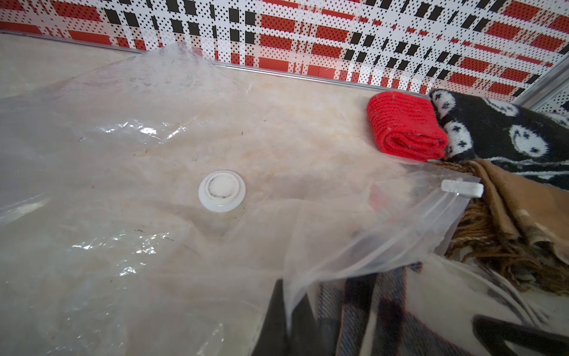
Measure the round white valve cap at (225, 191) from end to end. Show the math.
True span ~ 5.6 cm
Edges: (198, 191), (245, 191)
Apparent span = 245 - 198 = 47 px
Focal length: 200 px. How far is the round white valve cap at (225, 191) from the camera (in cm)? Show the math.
Depth = focal length * true span / apparent span = 200 * 5.6 / 47 = 23.8 cm
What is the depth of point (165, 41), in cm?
41.0
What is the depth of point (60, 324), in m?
0.160
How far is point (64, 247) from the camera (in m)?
0.188
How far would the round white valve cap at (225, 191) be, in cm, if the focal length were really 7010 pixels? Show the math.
Depth = focal length * true span / apparent span = 7010 * 5.6 / 47 = 835.2 cm
